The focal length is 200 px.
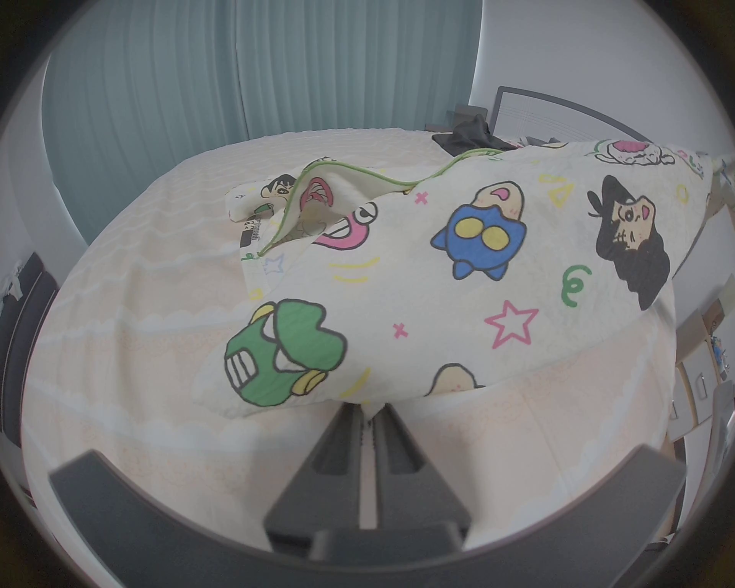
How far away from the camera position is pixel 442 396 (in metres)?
0.085

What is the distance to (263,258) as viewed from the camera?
0.146 metres

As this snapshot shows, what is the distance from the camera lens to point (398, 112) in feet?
3.645

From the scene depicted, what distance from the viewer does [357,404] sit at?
76 millimetres

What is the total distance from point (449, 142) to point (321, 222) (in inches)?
23.79

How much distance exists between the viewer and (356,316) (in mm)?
81

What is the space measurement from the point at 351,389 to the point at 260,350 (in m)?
0.043

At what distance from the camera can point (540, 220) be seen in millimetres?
72

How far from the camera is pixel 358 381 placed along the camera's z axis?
7.5 cm

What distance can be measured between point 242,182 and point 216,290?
28.3cm

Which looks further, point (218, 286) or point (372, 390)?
point (218, 286)

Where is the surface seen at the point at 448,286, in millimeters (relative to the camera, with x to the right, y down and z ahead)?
(35, -3, 83)

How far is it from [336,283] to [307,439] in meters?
0.071

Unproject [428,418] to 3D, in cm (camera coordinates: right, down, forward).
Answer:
(2.8, 5.8, 8.0)

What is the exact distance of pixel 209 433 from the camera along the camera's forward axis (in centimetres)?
6.7

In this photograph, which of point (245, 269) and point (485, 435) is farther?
point (245, 269)

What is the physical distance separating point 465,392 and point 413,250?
74mm

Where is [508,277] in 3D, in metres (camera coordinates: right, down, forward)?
(0.065, -0.008, 0.079)

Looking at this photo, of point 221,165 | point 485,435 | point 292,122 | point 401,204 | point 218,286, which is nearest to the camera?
point 485,435

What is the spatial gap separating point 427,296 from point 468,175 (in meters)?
0.077

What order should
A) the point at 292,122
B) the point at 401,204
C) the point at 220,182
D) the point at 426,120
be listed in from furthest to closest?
the point at 426,120, the point at 292,122, the point at 220,182, the point at 401,204

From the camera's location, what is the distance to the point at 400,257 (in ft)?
0.295

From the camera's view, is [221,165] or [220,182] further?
[221,165]
